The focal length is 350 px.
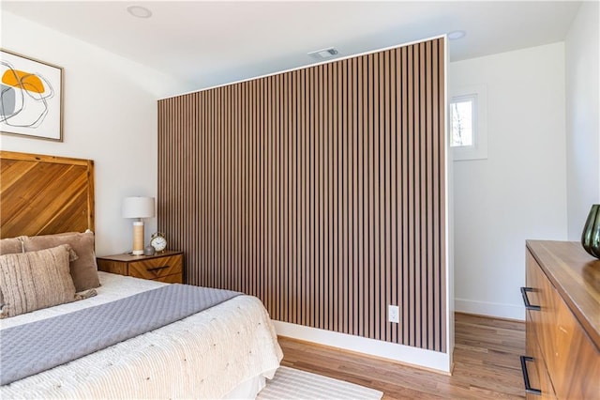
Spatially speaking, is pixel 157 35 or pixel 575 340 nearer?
pixel 575 340

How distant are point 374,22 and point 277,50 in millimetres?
957

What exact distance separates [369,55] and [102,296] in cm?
264

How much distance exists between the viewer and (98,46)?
3.28m

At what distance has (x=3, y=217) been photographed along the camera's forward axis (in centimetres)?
259

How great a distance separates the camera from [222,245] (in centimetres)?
351

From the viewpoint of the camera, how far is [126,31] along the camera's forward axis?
2.96m

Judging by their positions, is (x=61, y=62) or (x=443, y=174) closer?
(x=443, y=174)

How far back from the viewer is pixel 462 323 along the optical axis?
344cm

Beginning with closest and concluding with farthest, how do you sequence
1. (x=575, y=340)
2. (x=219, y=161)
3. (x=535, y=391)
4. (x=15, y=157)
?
(x=575, y=340), (x=535, y=391), (x=15, y=157), (x=219, y=161)

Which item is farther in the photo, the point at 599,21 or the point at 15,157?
the point at 15,157

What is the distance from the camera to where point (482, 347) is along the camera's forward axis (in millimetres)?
2865

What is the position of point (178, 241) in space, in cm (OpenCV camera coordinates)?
(-133, 46, 379)

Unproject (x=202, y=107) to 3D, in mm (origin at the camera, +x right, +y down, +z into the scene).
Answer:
(-1038, -979, 3668)

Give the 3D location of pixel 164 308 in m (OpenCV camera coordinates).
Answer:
(-0.76, 0.61, 1.94)

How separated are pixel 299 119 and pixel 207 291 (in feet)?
5.49

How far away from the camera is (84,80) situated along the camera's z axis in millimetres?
3197

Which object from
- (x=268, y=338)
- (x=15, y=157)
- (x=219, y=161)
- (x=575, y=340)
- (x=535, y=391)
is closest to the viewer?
(x=575, y=340)

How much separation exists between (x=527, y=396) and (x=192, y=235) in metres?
3.07

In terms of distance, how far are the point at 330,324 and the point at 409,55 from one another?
224 cm

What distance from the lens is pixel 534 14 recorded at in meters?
2.70

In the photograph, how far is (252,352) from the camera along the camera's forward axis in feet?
6.65

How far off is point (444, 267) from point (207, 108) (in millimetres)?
2728
